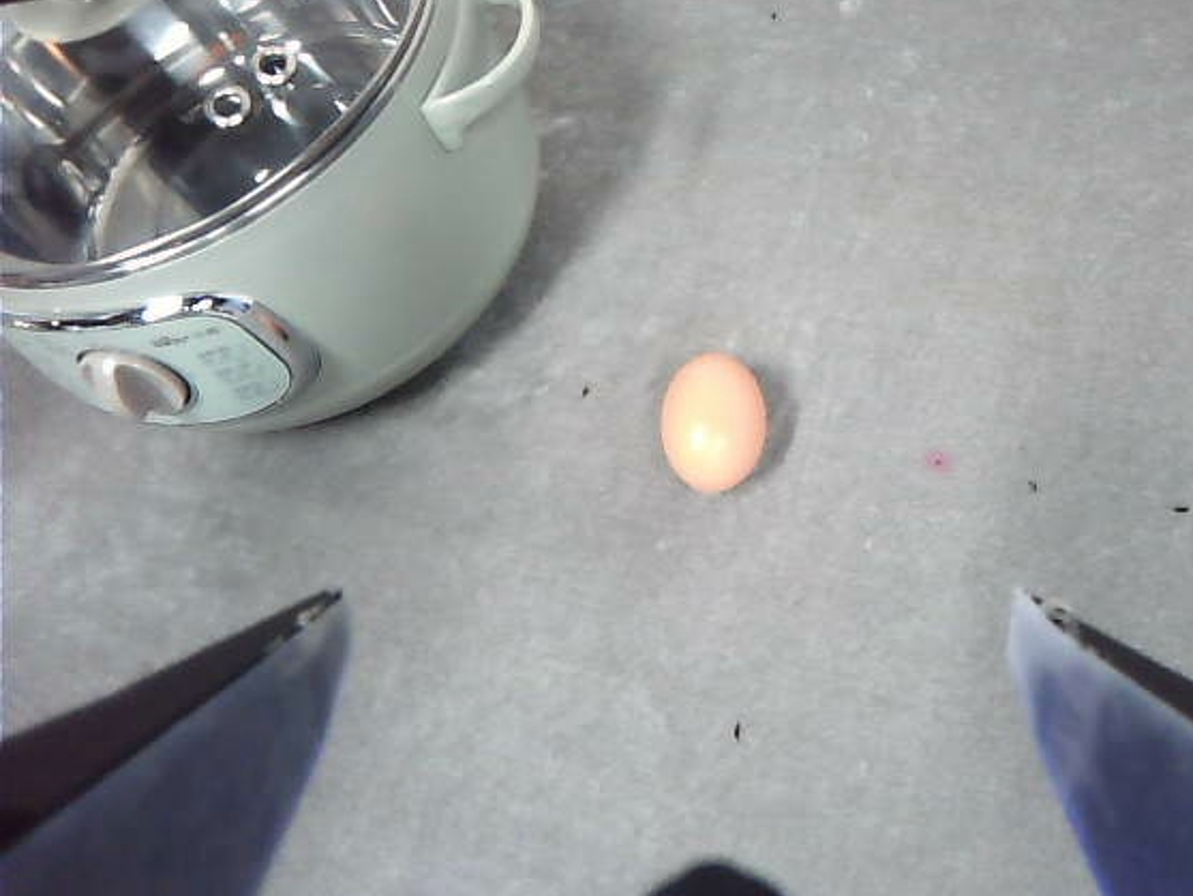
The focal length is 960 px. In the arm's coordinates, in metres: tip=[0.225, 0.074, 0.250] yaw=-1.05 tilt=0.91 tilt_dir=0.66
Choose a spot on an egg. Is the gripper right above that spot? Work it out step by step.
Egg: pixel (712, 406)
Going straight down, the gripper lands at: (811, 841)
Gap right in the picture ~ -0.029 m
Gap up in the picture ~ 0.151 m
Picture right, in the arm's axes = (cos(yaw), sin(yaw)) = (cos(-1.05), sin(-1.05)) = (0.498, -0.867)
Picture up, in the arm's axes = (-sin(yaw), cos(yaw)) = (0.867, 0.498)
Move = gap right * picture right + gap up * picture up = -0.029 * (0.498, -0.867) + 0.151 * (0.867, 0.498) = (0.116, 0.100) m
Target = tip + move = (0.225, 0.074) + (0.116, 0.100) = (0.341, 0.174) m
Length of the move = sqrt(0.116**2 + 0.100**2) = 0.153 m
Lined up (within 0.02 m)? 0.153 >= 0.02, so no
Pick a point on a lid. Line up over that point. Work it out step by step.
Lid: pixel (174, 95)
Going straight down, the gripper lands at: (811, 841)
Gap right in the picture ~ -0.269 m
Gap up in the picture ~ 0.307 m
Picture right, in the arm's axes = (cos(yaw), sin(yaw)) = (cos(-1.05), sin(-1.05)) = (0.498, -0.867)
Picture up, in the arm's axes = (-sin(yaw), cos(yaw)) = (0.867, 0.498)
Move = gap right * picture right + gap up * picture up = -0.269 * (0.498, -0.867) + 0.307 * (0.867, 0.498) = (0.132, 0.386) m
Target = tip + move = (0.225, 0.074) + (0.132, 0.386) = (0.357, 0.460) m
Length of the move = sqrt(0.132**2 + 0.386**2) = 0.408 m
Lined up before the move (within 0.02 m)? 0.408 >= 0.02, so no
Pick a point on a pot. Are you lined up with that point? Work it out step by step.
Pot: pixel (268, 144)
Going straight down, the gripper lands at: (811, 841)
Gap right in the picture ~ -0.235 m
Gap up in the picture ~ 0.297 m
Picture right, in the arm's axes = (cos(yaw), sin(yaw)) = (cos(-1.05), sin(-1.05)) = (0.498, -0.867)
Picture up, in the arm's axes = (-sin(yaw), cos(yaw)) = (0.867, 0.498)
Move = gap right * picture right + gap up * picture up = -0.235 * (0.498, -0.867) + 0.297 * (0.867, 0.498) = (0.140, 0.352) m
Target = tip + move = (0.225, 0.074) + (0.140, 0.352) = (0.365, 0.426) m
Length of the move = sqrt(0.140**2 + 0.352**2) = 0.379 m
Lined up (within 0.02 m)? 0.379 >= 0.02, so no
